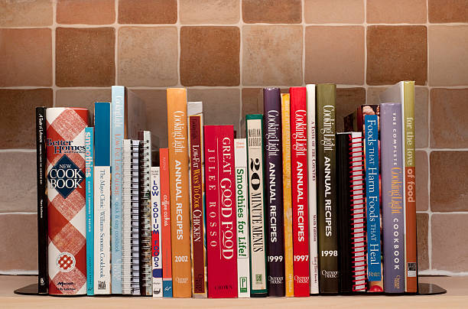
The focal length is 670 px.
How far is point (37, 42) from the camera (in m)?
1.105
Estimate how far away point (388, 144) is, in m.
0.923
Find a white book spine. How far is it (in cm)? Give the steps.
Pixel: (312, 190)
Edges: (310, 84), (313, 292)
Size in pixels = sqrt((313 - 310)^2 + (292 - 84)^2) = 208 px
True size ≈ 28.6 cm
Distance from the camera = focal length * true size / size in pixels = 670 * 28.6 / 208 = 92.1 cm
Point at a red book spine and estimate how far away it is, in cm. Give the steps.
Pixel: (300, 190)
Edges: (297, 87), (301, 295)
Size in pixels = sqrt((301 - 297)^2 + (295 - 87)^2) = 208 px
True size ≈ 28.5 cm
Distance from the camera = focal length * true size / size in pixels = 670 * 28.5 / 208 = 91.8 cm
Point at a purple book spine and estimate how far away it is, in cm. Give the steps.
Pixel: (274, 190)
Edges: (271, 88), (277, 294)
Size in pixels = sqrt((277 - 271)^2 + (294 - 88)^2) = 206 px
True size ≈ 28.3 cm
Distance from the camera = focal length * true size / size in pixels = 670 * 28.3 / 206 = 92.0 cm
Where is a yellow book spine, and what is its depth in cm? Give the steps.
Pixel: (179, 192)
Edges: (176, 88), (182, 296)
Size in pixels = sqrt((182 - 176)^2 + (296 - 88)^2) = 208 px
True size ≈ 28.6 cm
Distance from the camera = focal length * true size / size in pixels = 670 * 28.6 / 208 = 92.1 cm
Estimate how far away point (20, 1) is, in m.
1.107
